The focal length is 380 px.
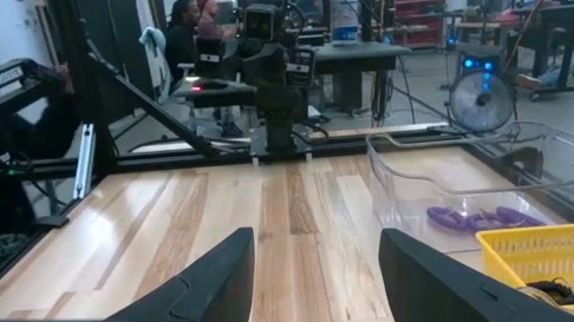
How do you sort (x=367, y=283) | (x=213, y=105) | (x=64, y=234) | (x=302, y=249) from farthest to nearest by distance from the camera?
(x=213, y=105) > (x=64, y=234) > (x=302, y=249) > (x=367, y=283)

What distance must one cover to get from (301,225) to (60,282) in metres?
0.31

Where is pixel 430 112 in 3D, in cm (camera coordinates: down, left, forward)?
(-42.0, -125.3, 337.8)

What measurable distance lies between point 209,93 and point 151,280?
837 mm

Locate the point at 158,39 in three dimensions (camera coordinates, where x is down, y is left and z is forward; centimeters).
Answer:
(-99.1, 104.8, 314.7)

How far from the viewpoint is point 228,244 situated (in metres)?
0.09

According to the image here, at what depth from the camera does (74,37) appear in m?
0.68

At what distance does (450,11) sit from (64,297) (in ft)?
14.57

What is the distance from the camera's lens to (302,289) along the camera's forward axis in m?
0.41

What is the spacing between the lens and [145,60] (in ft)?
11.87

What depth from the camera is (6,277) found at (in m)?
0.46

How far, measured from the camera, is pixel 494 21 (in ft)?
12.93

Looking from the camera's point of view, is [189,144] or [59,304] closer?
[59,304]

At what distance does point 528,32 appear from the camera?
385.7 centimetres

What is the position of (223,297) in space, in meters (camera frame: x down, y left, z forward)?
(0.026, 0.012, 0.070)

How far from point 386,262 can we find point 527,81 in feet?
15.04

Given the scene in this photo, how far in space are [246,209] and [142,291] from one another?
0.689ft

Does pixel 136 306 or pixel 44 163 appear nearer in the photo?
pixel 136 306

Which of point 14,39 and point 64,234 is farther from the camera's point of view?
point 14,39

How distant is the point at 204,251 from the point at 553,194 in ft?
1.43

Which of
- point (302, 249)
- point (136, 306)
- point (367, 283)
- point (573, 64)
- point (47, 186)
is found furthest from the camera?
point (573, 64)

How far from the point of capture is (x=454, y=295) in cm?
6.8

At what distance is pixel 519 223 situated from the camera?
47.0 cm
